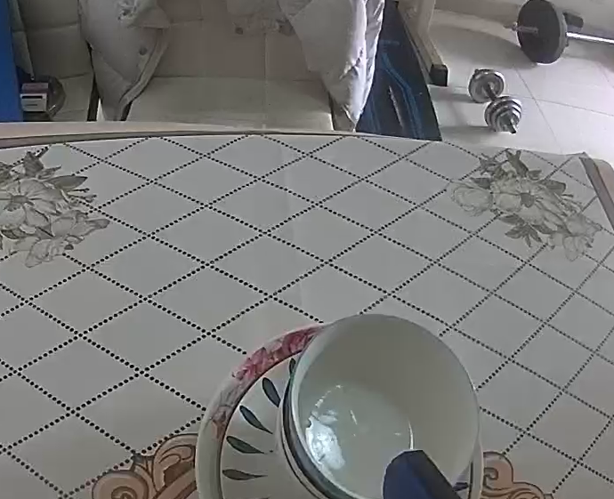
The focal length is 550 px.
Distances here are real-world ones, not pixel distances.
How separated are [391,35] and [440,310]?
150.2cm

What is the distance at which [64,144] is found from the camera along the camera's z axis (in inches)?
21.43

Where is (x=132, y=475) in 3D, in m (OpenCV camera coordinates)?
(-0.123, 0.166, 0.360)

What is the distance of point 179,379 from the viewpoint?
0.411 metres

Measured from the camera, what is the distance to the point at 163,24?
0.980m

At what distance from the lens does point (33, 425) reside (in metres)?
0.367

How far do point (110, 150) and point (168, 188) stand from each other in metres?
0.086

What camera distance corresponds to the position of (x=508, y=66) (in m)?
2.134

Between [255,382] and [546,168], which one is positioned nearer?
[255,382]

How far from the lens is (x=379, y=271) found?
499mm

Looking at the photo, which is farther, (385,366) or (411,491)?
(385,366)

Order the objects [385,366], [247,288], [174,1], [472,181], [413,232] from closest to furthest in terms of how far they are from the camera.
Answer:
1. [385,366]
2. [247,288]
3. [413,232]
4. [472,181]
5. [174,1]

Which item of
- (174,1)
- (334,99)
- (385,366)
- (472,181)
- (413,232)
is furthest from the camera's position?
(334,99)

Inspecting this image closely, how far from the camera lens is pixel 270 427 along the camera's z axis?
376 mm

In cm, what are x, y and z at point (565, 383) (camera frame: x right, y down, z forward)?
(24.9, 11.6, 46.2)

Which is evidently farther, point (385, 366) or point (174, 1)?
point (174, 1)

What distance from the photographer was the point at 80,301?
0.438 m

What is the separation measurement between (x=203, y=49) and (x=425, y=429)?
94.1cm

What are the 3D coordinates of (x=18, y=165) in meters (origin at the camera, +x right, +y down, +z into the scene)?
(-0.303, -0.096, 0.520)

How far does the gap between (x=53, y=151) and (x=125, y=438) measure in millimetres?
328

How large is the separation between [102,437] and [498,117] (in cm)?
173.2

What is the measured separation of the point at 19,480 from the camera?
340 mm
